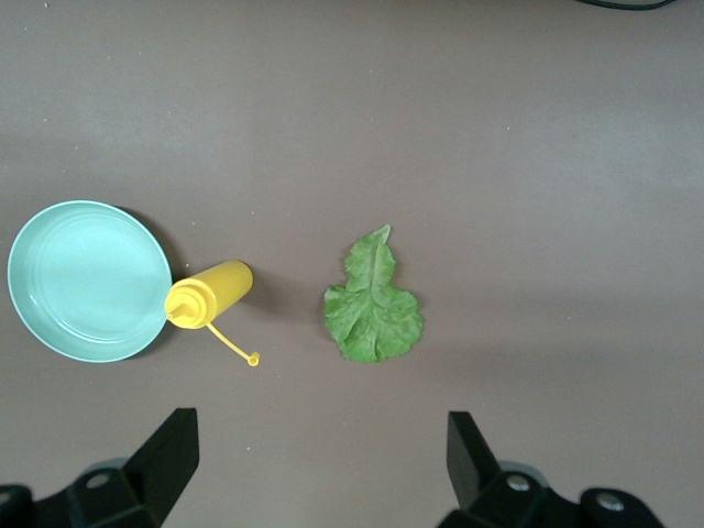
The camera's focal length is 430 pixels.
the point at column 405, row 101 camera range - 19.3 inches.
the point at column 245, row 81/the point at column 432, row 479 closer to camera - The point at column 245, row 81.
measured depth of the point at column 62, row 295 - 20.8 inches.
viewer distance to the point at column 671, row 185 - 19.7 inches.
